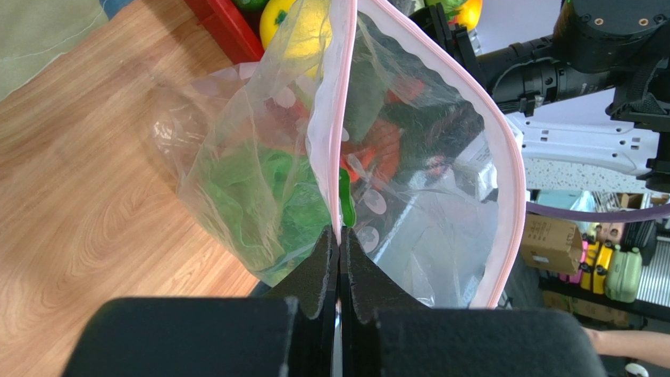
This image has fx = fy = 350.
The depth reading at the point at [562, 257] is 309.0 cm.
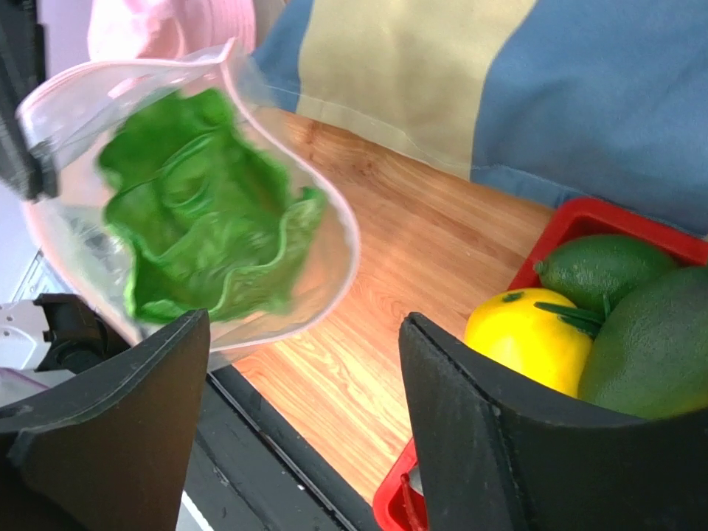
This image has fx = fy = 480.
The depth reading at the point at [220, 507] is 52.3 cm.
